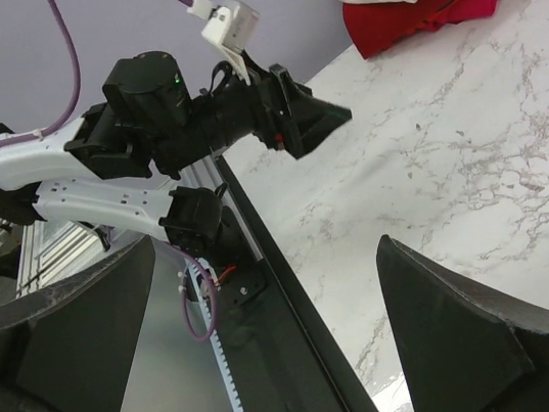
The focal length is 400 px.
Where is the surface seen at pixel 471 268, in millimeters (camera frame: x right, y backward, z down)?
(225, -459, 71)

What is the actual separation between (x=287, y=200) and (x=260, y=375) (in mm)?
273

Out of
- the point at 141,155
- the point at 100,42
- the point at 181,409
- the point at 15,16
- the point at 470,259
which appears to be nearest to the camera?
the point at 141,155

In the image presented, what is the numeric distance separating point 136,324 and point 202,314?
1.700 ft

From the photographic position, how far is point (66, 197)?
0.545m

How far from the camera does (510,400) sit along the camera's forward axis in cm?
7.0

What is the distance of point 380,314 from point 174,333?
331 mm

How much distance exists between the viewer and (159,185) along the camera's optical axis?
88.8 cm

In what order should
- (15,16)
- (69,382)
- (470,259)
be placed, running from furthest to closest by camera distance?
(15,16), (470,259), (69,382)

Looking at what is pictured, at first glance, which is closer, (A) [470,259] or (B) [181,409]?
(A) [470,259]

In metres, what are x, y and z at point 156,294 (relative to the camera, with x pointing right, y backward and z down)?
(-0.207, -0.705, 0.156)

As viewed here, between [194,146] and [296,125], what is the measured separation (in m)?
0.107

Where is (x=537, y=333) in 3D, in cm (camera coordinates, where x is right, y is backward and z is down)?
(4.2, -6.4, 2.0)

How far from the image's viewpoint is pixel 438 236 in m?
0.500

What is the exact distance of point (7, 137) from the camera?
48.4 centimetres

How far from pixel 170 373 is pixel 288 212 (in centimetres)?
30.3

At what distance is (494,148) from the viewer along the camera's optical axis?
521 mm

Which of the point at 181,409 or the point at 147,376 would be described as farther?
the point at 147,376

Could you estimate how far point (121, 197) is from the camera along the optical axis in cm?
55.9

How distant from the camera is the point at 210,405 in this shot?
53.7 centimetres

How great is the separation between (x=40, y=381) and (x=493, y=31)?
0.747m

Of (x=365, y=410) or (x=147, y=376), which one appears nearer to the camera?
(x=365, y=410)

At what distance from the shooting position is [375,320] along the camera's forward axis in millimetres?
486
